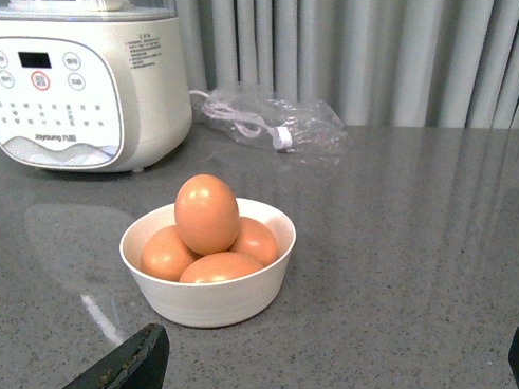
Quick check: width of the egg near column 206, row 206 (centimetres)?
About 4.1 cm.
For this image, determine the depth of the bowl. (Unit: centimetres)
About 25.7 cm.
